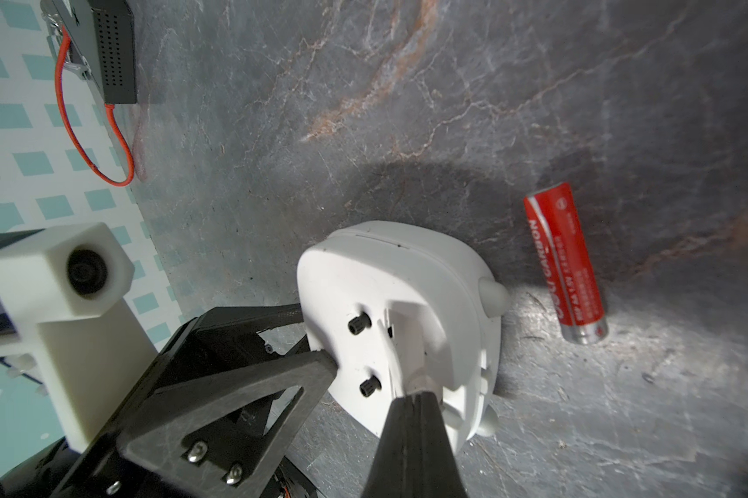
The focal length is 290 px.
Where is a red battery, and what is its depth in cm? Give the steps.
Pixel: (551, 208)
Endpoints: (545, 190), (587, 344)
Span in the image = √((587 - 545)² + (344 - 190)²) = 160 px
Physical span ≈ 4.7 cm
Depth = focal length · physical span / span in the image = 290 · 4.7 / 160 = 8.5 cm
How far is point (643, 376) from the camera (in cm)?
9.8
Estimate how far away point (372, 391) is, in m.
0.131
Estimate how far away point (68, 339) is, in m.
0.118
